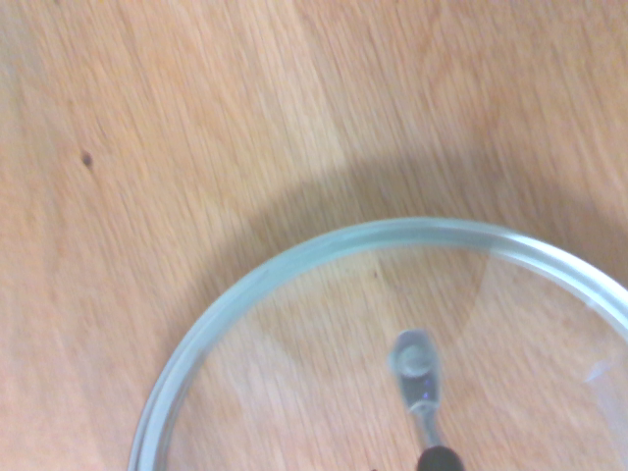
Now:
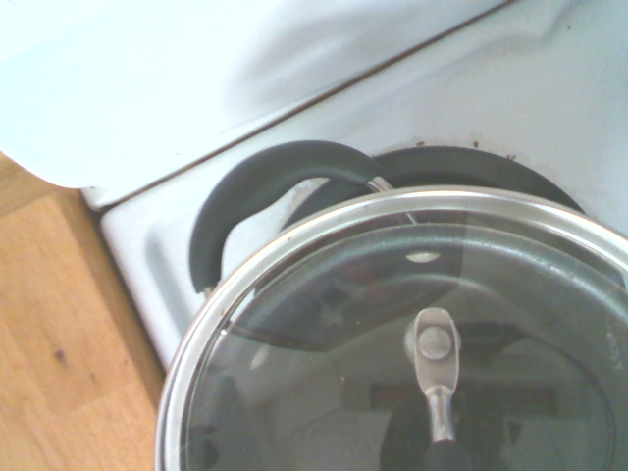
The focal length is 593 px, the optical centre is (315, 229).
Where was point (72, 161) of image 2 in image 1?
out of view
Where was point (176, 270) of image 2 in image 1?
out of view
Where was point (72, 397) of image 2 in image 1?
out of view
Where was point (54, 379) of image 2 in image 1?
out of view
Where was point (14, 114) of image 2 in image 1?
out of view
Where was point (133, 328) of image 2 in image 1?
out of view
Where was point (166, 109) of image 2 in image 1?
out of view
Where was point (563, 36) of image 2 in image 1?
out of view
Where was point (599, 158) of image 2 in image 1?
out of view
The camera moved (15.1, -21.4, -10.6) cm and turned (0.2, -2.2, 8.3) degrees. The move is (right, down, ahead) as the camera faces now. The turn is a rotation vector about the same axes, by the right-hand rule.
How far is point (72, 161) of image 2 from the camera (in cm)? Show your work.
Match in image 1: out of view, so can't triangulate
Depth ≈ 27.3 cm
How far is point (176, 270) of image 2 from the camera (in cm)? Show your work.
Match in image 1: out of view, so can't triangulate
Depth ≈ 31.8 cm
